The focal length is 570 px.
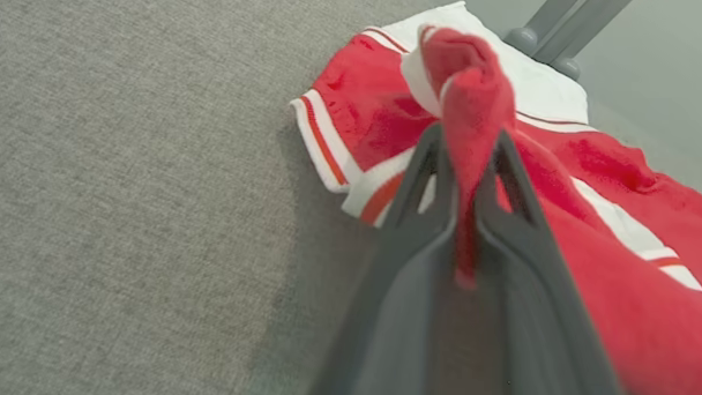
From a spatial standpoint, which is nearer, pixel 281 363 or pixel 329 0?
pixel 281 363

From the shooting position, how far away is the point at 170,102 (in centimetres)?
22.0

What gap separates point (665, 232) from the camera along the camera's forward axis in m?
0.31

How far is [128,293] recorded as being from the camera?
0.596 ft

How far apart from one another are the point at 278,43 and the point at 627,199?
0.704ft

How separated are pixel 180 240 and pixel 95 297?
0.095ft

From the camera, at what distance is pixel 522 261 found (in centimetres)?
7.3

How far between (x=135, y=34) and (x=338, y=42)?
94mm

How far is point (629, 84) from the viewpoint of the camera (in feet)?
2.22

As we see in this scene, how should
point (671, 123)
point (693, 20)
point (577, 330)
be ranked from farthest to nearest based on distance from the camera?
point (671, 123)
point (693, 20)
point (577, 330)

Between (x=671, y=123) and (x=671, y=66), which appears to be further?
(x=671, y=123)

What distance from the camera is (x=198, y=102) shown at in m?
0.23

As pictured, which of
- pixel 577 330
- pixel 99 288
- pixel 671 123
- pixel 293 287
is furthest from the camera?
pixel 671 123

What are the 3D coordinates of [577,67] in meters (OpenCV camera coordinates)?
(0.291, -0.165, 0.676)

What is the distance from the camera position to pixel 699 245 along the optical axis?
316mm

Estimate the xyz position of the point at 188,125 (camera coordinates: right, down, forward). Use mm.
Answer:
(-59, -27, 219)

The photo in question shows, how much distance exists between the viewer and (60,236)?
0.597 ft

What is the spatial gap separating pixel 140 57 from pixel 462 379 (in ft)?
0.56

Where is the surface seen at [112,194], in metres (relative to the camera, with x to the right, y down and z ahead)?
(-0.075, -0.002, 0.194)

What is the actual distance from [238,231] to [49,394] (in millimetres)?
68

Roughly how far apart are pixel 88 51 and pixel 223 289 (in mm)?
104

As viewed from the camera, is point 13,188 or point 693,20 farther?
point 693,20

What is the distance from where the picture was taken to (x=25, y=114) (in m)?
0.20
